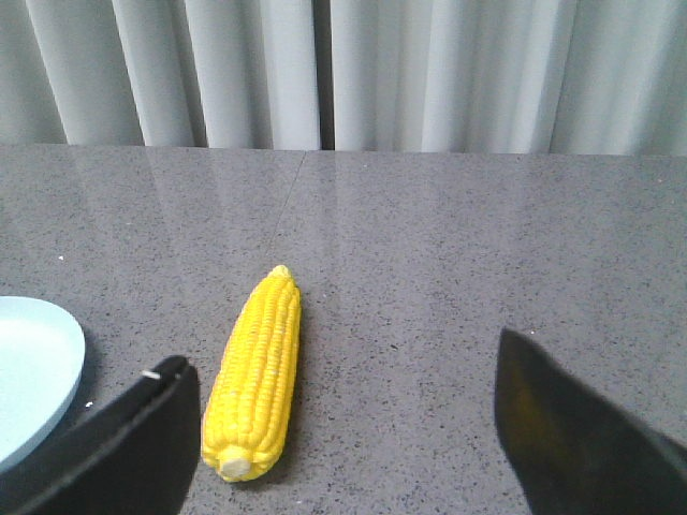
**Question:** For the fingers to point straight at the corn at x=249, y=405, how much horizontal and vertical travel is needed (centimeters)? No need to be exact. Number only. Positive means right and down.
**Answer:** -5, 11

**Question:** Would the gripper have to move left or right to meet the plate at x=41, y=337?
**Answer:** left

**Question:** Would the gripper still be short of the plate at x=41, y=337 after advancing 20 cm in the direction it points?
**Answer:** yes

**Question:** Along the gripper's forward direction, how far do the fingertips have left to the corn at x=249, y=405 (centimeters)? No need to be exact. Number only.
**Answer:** 14

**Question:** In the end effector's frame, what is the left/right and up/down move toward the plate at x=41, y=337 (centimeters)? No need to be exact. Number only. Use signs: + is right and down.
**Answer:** -23, 13

